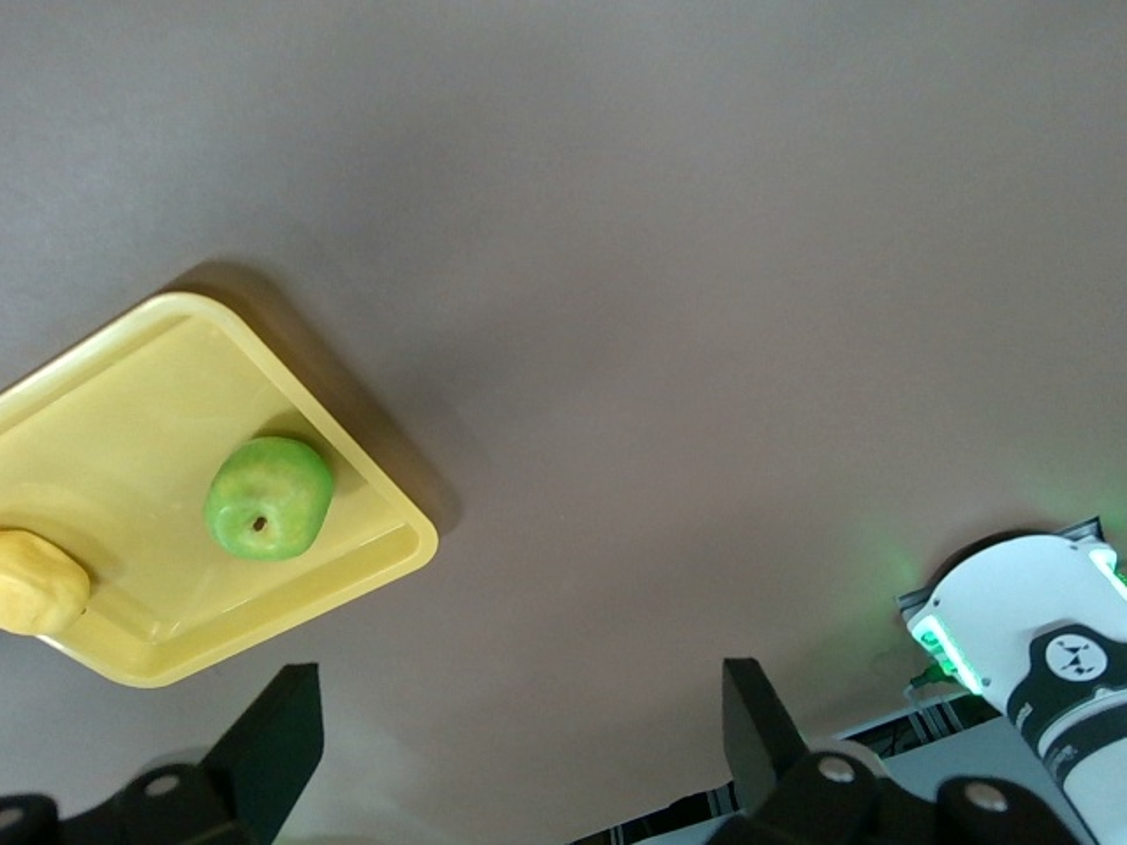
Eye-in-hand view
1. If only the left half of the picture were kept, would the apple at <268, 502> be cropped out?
no
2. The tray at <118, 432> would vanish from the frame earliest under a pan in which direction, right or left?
right
